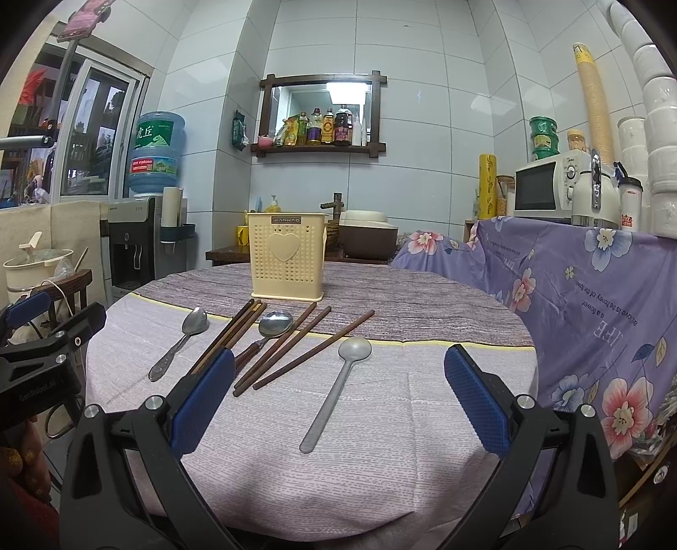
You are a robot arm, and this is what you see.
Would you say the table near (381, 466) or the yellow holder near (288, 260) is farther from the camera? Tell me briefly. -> The yellow holder, by depth.
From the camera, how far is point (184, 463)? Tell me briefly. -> Roughly 4.4 in.
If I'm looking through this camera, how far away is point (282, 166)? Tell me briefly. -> 56.0 in, roughly.
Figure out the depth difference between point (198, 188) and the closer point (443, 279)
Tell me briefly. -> Estimated 16.7 in.
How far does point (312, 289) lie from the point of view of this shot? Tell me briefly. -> About 18.2 in.
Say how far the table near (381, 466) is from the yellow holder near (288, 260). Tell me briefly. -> It's about 14.6 in.
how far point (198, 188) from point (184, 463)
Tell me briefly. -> Estimated: 49.0 in.
